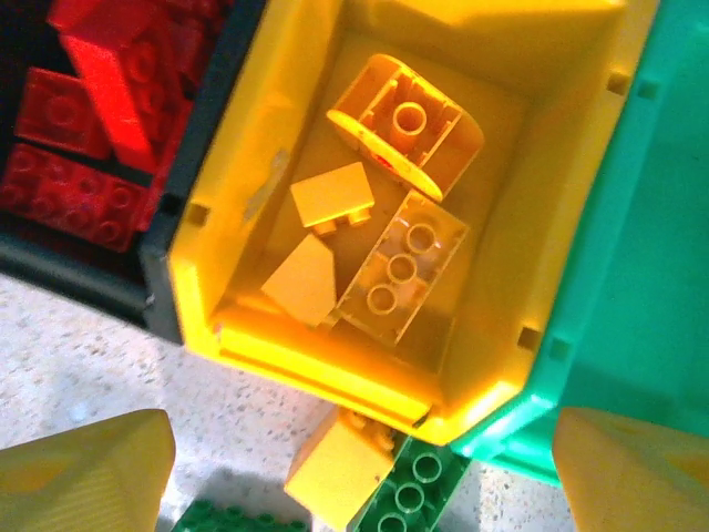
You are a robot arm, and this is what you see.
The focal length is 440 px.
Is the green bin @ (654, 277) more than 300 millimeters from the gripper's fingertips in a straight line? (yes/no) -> No
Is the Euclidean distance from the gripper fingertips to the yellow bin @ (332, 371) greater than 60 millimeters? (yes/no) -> Yes
